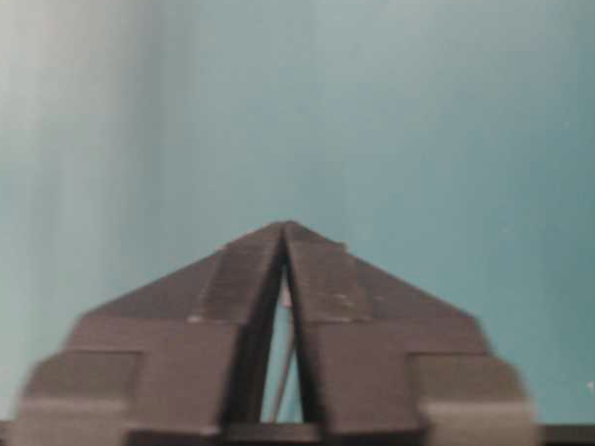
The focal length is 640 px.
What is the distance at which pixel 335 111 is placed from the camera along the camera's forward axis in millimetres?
311

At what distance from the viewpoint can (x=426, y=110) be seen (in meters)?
0.309

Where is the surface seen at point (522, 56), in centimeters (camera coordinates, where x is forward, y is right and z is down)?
(31.5, 11.0, -8.1)

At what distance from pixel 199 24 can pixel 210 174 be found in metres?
0.081

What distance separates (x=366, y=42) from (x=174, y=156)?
0.111m

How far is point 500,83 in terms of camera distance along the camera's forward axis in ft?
1.022

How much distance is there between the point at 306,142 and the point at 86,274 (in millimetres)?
120

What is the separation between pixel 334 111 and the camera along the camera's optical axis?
0.311 metres

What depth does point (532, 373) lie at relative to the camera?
0.273 meters

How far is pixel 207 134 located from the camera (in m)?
0.311

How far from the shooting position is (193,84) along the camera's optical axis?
1.044ft

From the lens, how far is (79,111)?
0.316 meters

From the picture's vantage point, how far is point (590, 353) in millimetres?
274

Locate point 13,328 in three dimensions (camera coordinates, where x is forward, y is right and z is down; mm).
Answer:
(288, -129, 48)

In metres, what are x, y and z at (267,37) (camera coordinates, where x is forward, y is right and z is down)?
(0.323, -0.015, -0.093)

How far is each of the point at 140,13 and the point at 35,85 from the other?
6.4cm

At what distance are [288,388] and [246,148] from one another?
0.375 feet

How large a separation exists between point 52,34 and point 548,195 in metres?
0.257
